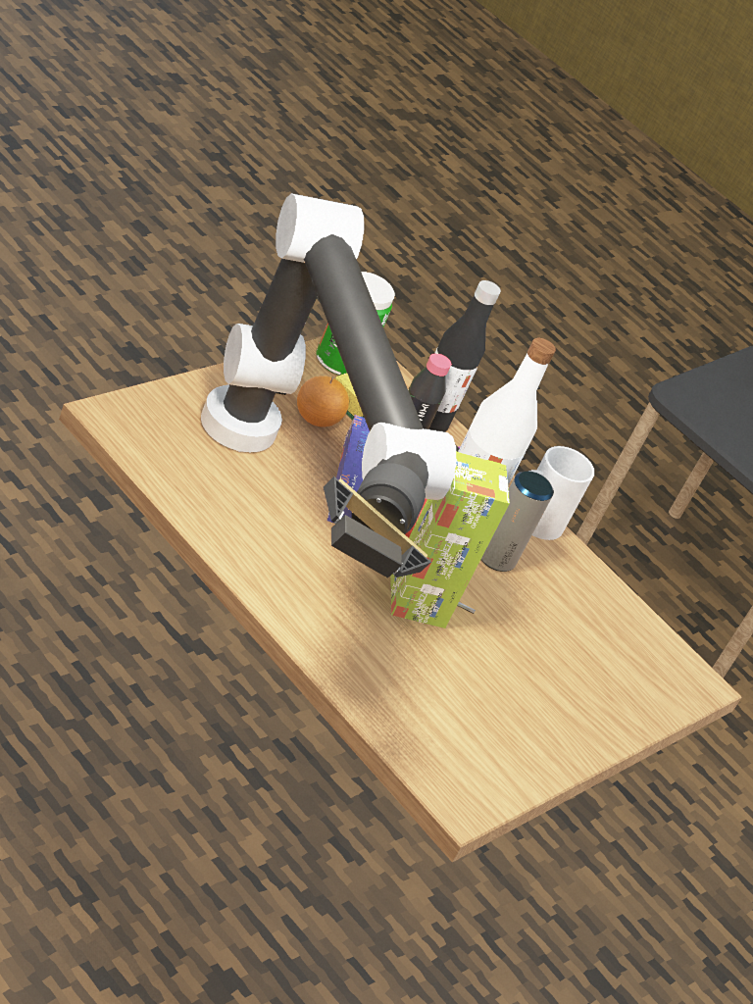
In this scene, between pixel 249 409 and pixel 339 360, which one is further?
pixel 339 360

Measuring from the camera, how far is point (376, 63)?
17.346ft

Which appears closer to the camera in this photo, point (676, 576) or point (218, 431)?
point (218, 431)

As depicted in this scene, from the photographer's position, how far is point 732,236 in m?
5.242

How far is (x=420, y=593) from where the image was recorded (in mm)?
2346

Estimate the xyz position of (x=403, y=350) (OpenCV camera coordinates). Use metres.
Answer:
(0.059, -0.334, 4.312)

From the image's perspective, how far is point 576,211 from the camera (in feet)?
16.574

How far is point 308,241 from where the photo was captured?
2.283 meters

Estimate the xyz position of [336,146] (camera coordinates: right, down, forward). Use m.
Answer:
(-0.099, -0.886, 4.880)

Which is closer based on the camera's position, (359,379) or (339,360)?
(359,379)

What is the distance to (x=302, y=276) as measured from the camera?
2333mm

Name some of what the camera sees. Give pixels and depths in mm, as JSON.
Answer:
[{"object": "block", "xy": [366, 546], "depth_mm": 2016}, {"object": "mug", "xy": [566, 487], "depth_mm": 2526}]

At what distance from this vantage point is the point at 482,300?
2.550 meters

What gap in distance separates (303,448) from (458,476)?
0.353 meters

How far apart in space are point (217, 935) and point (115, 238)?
180.7cm

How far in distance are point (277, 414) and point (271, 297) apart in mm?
204

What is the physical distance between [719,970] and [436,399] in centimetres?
124.9

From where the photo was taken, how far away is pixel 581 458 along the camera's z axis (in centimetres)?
256.9
